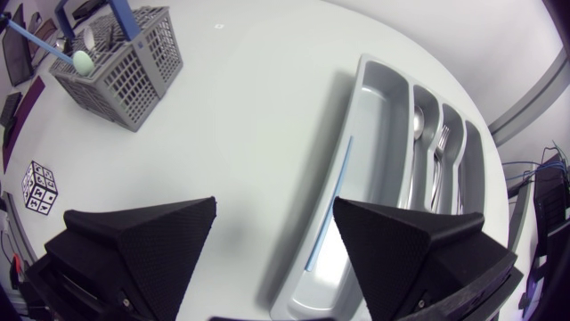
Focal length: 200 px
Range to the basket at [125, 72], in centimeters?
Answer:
Somewhere near 17.9 centimeters.
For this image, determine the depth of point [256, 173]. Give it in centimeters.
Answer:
It's roughly 23.3 centimeters from the lens.
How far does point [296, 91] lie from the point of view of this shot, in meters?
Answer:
Roughly 0.289 meters from the viewpoint.
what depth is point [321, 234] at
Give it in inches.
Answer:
Looks like 8.0 inches.
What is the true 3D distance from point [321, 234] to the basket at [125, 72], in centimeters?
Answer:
Somewhere around 29.6 centimeters.
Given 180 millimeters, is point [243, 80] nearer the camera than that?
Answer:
no
